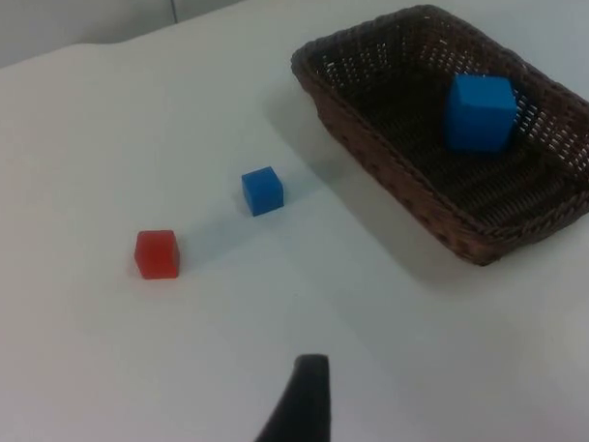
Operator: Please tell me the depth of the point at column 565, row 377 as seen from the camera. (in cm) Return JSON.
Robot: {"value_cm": 41.8}
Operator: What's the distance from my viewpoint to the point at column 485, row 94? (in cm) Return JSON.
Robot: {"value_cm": 53.1}
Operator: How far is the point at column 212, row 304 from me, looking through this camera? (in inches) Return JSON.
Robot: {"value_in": 18.4}
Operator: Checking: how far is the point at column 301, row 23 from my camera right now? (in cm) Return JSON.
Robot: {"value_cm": 73.6}
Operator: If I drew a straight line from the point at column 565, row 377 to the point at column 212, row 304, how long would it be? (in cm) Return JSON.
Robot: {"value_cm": 26.5}
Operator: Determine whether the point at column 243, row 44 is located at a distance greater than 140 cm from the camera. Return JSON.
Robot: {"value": false}
